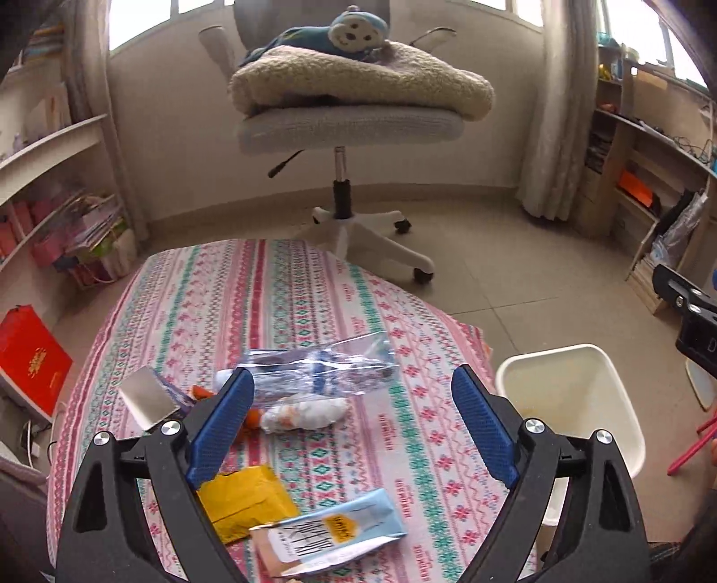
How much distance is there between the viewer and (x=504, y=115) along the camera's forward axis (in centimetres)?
101.1

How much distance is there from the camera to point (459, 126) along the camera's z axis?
1.552 feet

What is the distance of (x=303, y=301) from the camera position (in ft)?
1.309

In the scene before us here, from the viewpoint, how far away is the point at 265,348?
1.119 feet

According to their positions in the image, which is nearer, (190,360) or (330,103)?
(190,360)

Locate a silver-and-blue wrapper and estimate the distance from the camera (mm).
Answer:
(150, 397), 171 mm

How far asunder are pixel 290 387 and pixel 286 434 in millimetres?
51

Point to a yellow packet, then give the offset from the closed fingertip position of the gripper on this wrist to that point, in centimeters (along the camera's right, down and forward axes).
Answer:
(247, 500), offset (-9.5, 14.8, 5.4)

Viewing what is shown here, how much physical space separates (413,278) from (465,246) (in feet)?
1.028

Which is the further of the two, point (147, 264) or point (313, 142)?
point (147, 264)

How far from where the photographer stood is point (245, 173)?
1098 millimetres

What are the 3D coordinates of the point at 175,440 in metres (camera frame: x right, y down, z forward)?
(-0.052, 0.042, 0.060)

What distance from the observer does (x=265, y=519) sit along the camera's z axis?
0.179 m

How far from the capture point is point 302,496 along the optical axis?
20.6 cm

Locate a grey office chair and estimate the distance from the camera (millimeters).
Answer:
(345,121), 397 millimeters

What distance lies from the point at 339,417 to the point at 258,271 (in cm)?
29.9

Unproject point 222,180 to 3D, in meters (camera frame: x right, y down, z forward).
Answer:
(-0.606, -0.539, 1.095)

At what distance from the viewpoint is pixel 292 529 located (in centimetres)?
16.1

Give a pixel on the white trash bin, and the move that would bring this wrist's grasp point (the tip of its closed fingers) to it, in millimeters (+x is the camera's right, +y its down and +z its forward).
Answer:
(574,404), offset (375, 147, 198)

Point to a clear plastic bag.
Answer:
(323, 366)

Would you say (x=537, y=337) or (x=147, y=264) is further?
(x=537, y=337)

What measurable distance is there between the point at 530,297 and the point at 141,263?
159.7 centimetres

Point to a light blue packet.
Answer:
[332,536]
